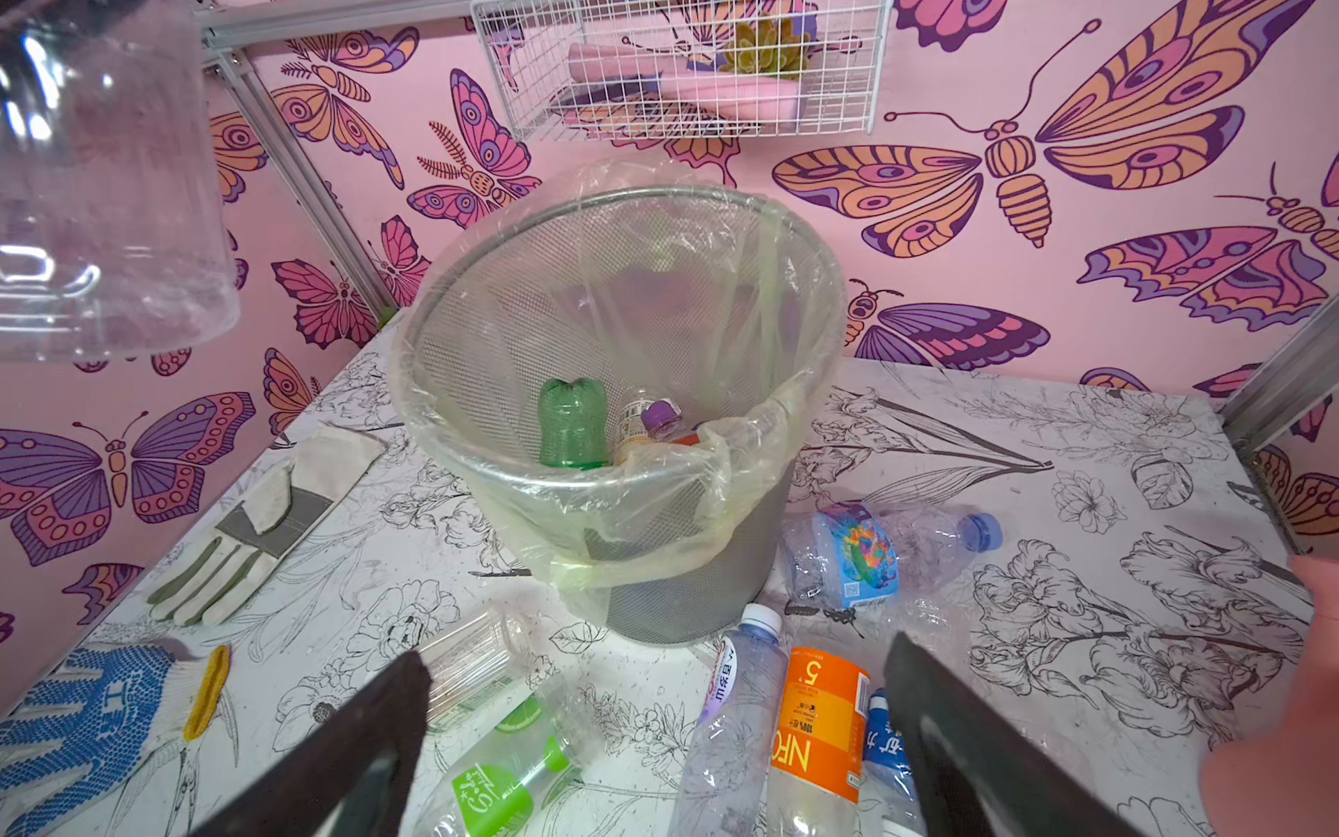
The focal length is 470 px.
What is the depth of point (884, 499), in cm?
48.5
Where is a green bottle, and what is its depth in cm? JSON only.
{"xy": [574, 405], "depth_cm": 39.5}
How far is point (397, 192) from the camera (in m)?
0.693
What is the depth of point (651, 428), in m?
0.398
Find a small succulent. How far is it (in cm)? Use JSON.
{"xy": [769, 50], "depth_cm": 31.3}
